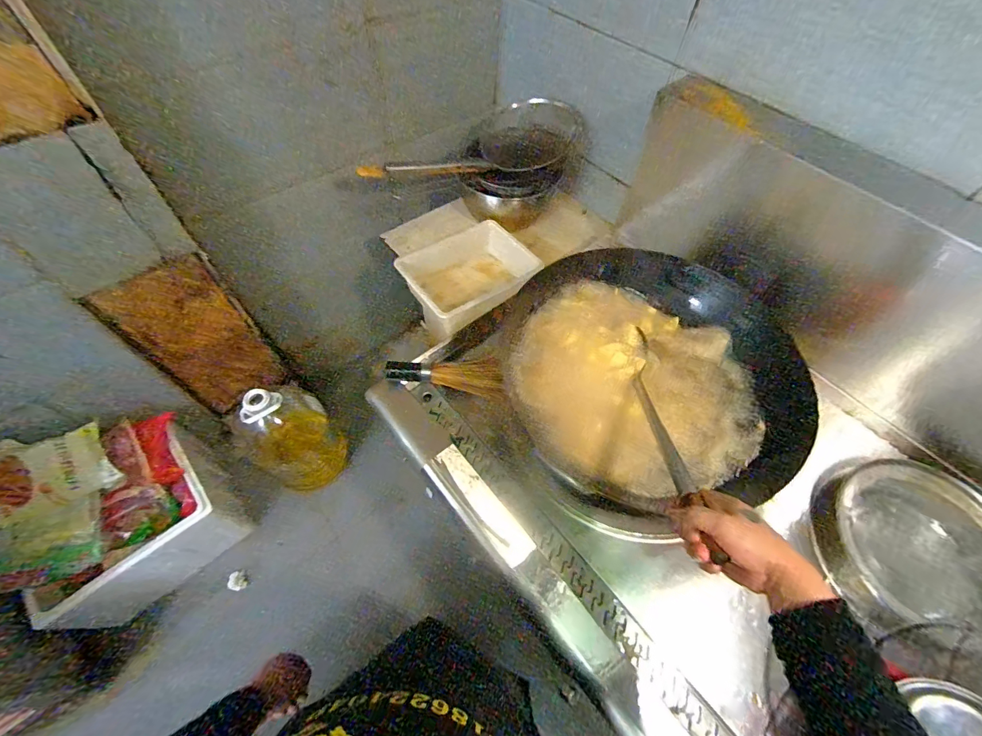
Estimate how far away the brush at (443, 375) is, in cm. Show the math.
Opposite edges: (384, 377), (502, 374)
Real size parallel to the image plane: about 26.2 cm
Size in pixels = sqrt((502 - 384)^2 + (377 - 374)^2) = 118 px
Focal length: about 410 px
Distance from the camera = focal length * real size / size in pixels = 410 * 26.2 / 118 = 91.0 cm
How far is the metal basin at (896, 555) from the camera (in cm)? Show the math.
Opposite edges: (811, 539), (981, 539)
Real size parallel to the image plane: about 30.5 cm
Size in pixels = 981 - 811 = 170 px
Distance from the camera = focal length * real size / size in pixels = 410 * 30.5 / 170 = 73.6 cm
